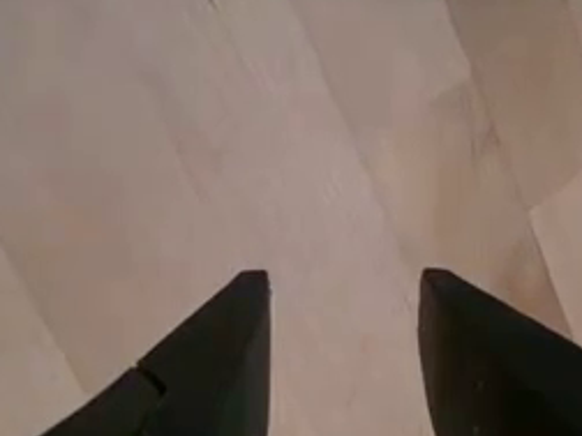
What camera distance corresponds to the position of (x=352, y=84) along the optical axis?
0.205 m

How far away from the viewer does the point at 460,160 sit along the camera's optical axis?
224mm

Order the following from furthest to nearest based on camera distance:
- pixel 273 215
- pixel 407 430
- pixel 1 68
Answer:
1. pixel 407 430
2. pixel 273 215
3. pixel 1 68

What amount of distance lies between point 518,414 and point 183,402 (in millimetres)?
32

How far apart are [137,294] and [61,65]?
0.057m

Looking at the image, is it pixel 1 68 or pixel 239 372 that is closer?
pixel 239 372

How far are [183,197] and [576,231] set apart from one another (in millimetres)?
137

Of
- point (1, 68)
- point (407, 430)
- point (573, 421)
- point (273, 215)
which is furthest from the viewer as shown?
point (407, 430)

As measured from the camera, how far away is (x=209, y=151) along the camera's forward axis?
7.34 inches

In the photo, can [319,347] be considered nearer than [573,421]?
No

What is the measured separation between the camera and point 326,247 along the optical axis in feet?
0.669

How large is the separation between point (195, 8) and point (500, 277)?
0.124 metres

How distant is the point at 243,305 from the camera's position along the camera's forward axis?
0.303ft

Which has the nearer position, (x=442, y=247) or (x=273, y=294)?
(x=273, y=294)

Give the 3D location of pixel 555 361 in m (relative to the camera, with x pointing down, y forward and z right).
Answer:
(0.014, 0.076, 0.027)

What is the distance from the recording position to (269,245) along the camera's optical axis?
0.642 feet

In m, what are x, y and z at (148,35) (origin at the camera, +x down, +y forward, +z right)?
(-0.044, 0.177, -0.034)

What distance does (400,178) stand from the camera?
21.4 centimetres

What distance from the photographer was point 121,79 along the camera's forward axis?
175 millimetres

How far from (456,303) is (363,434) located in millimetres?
130

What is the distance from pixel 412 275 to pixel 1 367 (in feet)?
0.370

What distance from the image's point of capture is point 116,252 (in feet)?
0.582

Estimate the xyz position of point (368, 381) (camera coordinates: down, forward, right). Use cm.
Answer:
(4.6, 21.3, 2.2)
